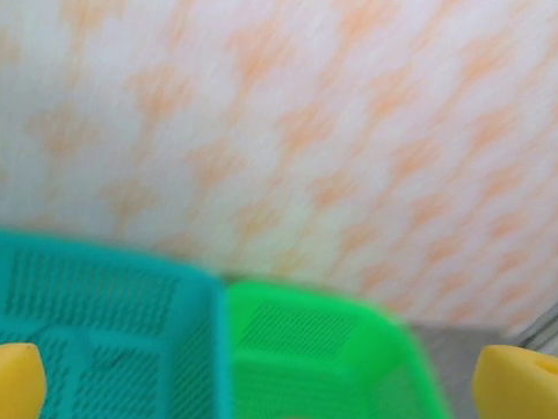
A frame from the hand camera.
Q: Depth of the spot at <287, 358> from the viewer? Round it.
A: ~58 centimeters
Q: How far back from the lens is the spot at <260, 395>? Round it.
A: ~53 centimeters
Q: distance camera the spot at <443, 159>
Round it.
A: ~53 centimeters
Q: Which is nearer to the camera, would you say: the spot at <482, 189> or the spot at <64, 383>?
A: The spot at <64, 383>
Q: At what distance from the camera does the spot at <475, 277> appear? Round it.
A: ~72 centimeters
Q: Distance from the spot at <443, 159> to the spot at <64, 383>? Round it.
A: ~47 centimeters
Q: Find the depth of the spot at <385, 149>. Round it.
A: ~50 centimeters
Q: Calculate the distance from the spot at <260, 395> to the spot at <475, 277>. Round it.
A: ~39 centimeters
